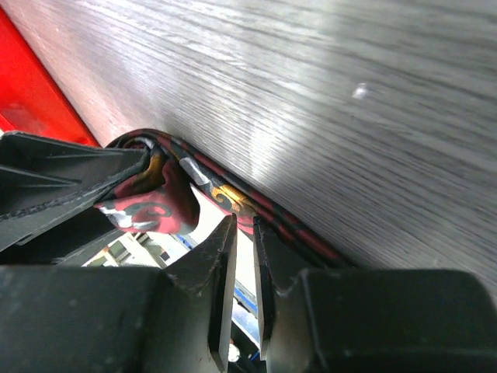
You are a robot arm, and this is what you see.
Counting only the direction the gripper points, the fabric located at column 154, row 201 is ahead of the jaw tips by 0.007 meters.
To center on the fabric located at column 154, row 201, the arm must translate left.
